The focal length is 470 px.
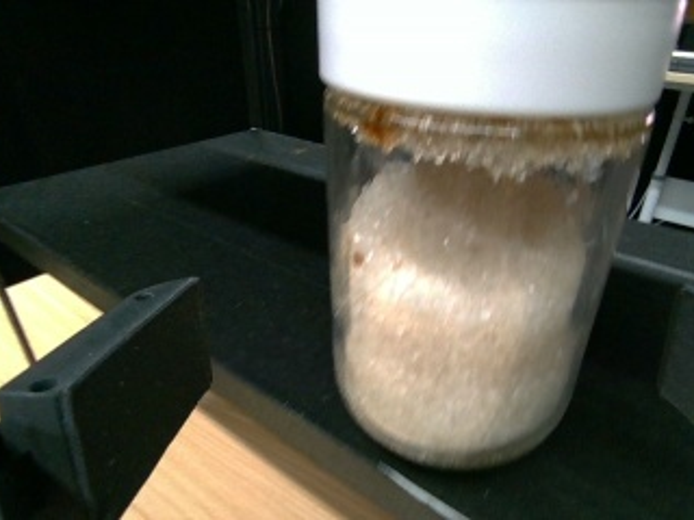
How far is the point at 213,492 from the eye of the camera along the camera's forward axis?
0.28m

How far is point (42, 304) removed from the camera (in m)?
0.46

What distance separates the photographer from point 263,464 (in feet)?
0.97

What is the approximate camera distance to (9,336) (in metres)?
0.42

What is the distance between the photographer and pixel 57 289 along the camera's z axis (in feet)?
1.58

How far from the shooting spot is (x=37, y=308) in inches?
17.83

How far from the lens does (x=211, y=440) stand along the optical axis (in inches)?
12.31

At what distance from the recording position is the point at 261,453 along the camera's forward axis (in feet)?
0.99

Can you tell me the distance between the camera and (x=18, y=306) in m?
0.46
